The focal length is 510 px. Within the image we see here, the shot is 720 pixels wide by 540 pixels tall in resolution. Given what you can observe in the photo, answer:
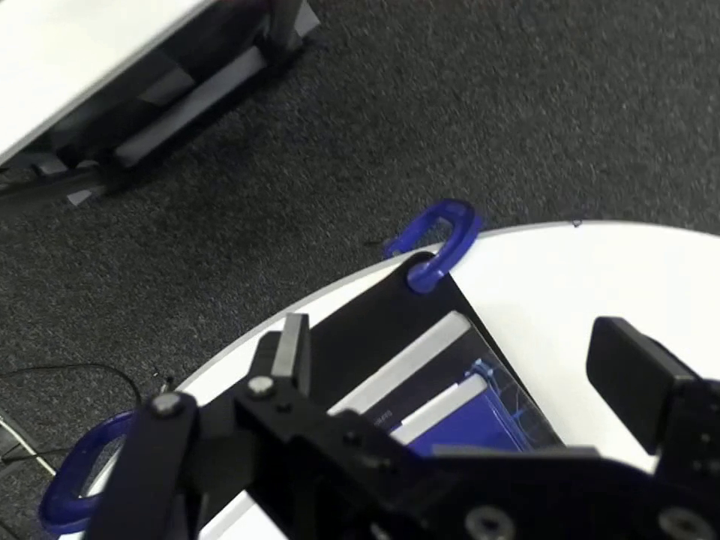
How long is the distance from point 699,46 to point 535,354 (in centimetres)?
113.2

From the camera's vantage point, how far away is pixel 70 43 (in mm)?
351

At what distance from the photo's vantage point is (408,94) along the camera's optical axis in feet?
3.766

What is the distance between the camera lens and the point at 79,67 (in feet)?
1.164

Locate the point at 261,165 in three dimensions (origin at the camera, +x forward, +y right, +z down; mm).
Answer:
(1129, -218, -232)

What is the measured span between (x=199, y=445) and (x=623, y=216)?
54.95 inches

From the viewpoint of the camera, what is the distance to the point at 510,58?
1166 millimetres

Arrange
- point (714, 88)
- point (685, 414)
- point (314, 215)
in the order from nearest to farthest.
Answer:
point (685, 414) < point (314, 215) < point (714, 88)

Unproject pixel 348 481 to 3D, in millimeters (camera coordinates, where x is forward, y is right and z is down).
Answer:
(83, -2, 34)

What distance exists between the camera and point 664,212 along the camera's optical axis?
131.8 cm

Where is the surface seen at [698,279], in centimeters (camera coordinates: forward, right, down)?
(52.8, 34.2, 0.9)

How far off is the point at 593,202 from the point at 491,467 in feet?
4.365

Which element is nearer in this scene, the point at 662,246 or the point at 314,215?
the point at 662,246

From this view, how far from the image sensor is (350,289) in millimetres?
464

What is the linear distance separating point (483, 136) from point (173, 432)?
119.8 centimetres

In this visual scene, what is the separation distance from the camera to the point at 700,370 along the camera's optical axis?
55.9 centimetres

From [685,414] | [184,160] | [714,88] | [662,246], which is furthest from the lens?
[714,88]

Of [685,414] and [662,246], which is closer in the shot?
[685,414]

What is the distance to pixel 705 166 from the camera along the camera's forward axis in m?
1.305

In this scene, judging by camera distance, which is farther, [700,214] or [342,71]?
[700,214]

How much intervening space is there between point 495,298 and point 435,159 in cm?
75.6

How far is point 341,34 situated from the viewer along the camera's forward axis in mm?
1093

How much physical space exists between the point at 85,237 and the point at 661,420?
1.189 metres
